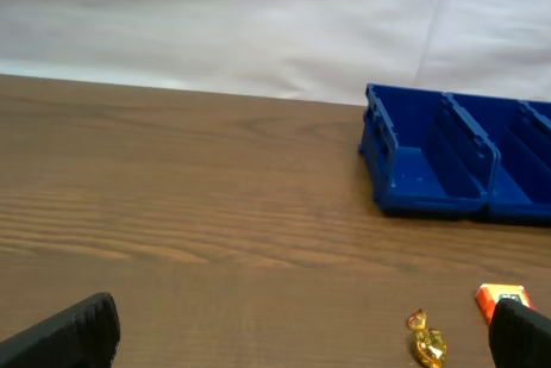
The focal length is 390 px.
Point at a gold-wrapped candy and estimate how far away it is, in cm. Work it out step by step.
Position in the image: (430, 348)
Endpoints: (415, 356), (445, 344)
Apparent span = √((445 − 415)² + (356 − 344)²) = 32 px
Real span ≈ 2.2 cm
Depth = focal length × real span / apparent span = 390 × 2.2 / 32 = 26.8 cm
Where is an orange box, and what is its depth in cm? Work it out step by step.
Position in the image: (490, 292)
Endpoints: (480, 306), (525, 289)
Apparent span = √((525 − 480)² + (306 − 289)²) = 48 px
Real span ≈ 3.9 cm
Depth = focal length × real span / apparent span = 390 × 3.9 / 48 = 31.7 cm
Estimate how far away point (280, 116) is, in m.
0.558
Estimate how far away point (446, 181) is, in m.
0.426
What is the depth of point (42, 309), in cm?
26.6
